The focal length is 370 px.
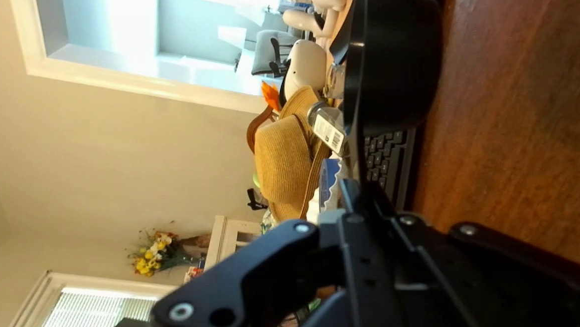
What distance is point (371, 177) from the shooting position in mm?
428

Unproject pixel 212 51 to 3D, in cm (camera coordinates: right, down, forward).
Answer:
(-103.5, -149.2, 489.2)

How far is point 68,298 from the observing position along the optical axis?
7.227ft

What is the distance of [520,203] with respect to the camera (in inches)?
8.87

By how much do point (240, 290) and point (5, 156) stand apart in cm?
254.0

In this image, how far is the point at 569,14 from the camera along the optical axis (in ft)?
0.692

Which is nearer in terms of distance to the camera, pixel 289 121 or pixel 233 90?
pixel 289 121

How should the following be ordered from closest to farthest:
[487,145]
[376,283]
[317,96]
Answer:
1. [376,283]
2. [487,145]
3. [317,96]

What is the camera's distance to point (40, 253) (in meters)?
2.332

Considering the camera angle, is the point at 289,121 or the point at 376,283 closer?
the point at 376,283

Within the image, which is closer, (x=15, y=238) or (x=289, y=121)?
(x=289, y=121)

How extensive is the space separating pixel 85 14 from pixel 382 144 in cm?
384.6

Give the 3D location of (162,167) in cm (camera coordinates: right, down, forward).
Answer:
(-75.8, 2.7, 218.1)

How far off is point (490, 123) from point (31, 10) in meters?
2.041

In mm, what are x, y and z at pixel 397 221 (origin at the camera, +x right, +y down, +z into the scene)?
(37, 20, 126)

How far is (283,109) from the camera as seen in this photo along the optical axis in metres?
0.885

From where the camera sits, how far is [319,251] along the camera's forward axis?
12.0 centimetres

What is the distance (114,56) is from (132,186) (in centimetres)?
76.3

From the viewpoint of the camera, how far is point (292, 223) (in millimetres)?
122

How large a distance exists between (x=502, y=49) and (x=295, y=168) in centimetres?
48.9

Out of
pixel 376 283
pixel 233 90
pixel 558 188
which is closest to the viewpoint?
pixel 376 283

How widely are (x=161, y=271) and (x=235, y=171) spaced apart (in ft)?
2.807

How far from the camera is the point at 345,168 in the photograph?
1.665 feet
